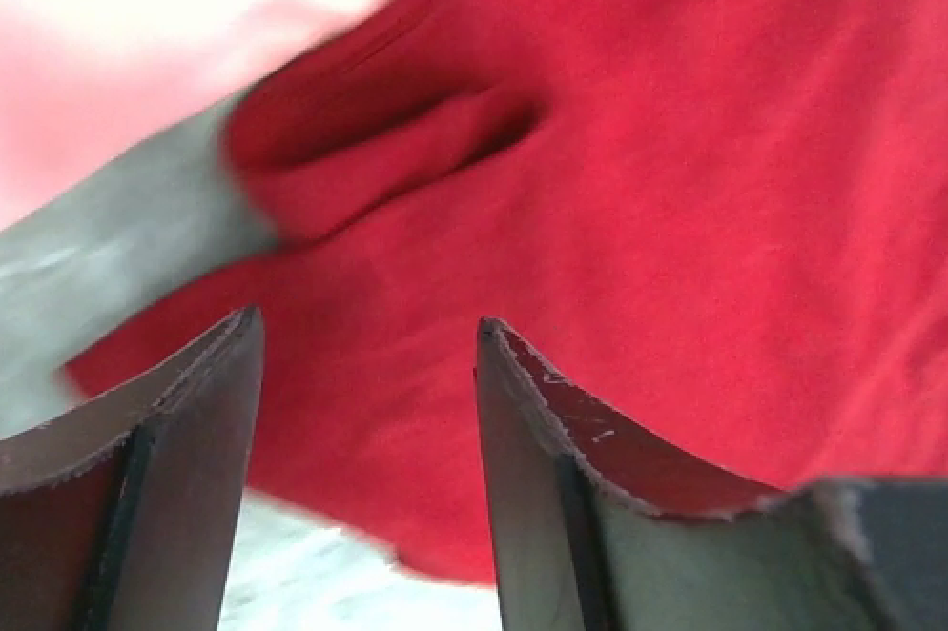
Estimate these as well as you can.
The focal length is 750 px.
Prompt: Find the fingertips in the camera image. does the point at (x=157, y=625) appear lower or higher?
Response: In the camera image, the point at (x=157, y=625) appears lower than the fingertips.

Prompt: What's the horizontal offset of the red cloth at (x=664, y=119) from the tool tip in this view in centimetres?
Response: 9.4 centimeters right to line up with the red cloth.

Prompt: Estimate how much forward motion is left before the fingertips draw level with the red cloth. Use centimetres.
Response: Something like 11.1 centimeters.

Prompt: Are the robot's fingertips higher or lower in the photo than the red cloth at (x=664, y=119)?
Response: The robot's fingertips are lower in the photo.

